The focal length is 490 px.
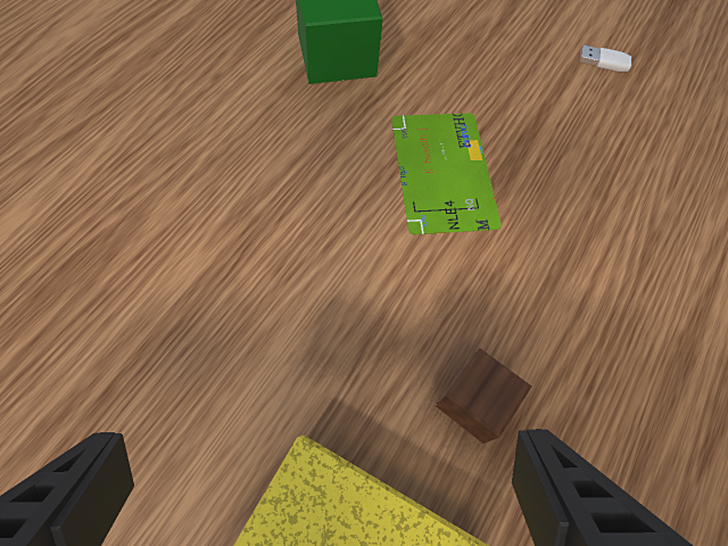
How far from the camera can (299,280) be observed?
0.263m

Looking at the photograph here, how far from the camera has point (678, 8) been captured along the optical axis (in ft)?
1.229

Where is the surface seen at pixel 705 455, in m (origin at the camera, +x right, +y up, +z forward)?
(0.164, -0.088, 0.237)

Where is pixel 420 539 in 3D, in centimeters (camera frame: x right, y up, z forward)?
(2.1, -10.1, 18.7)

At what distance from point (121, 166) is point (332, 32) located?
0.479 ft

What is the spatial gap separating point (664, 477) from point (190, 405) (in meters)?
0.226

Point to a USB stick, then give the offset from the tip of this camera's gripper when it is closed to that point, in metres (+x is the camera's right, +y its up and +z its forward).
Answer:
(605, 58), offset (0.175, 0.190, 0.221)

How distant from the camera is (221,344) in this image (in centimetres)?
24.7

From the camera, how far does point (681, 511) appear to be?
22.6 cm

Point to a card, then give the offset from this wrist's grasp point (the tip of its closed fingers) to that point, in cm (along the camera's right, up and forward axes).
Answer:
(444, 174), offset (5.8, 10.3, 18.0)

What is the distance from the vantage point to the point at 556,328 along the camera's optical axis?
0.854ft

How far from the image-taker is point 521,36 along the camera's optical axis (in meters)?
0.352

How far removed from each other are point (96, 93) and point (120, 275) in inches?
5.12

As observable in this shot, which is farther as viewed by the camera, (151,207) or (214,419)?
(151,207)

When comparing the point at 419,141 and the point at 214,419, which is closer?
the point at 214,419

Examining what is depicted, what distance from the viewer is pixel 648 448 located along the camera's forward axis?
237mm

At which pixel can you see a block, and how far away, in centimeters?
(484, 397), 21.5 centimeters

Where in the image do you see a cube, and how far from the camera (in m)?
(339,39), 0.294 m

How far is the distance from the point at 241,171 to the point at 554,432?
0.220 metres

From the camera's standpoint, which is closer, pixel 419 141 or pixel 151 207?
pixel 151 207

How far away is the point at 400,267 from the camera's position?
0.886 ft
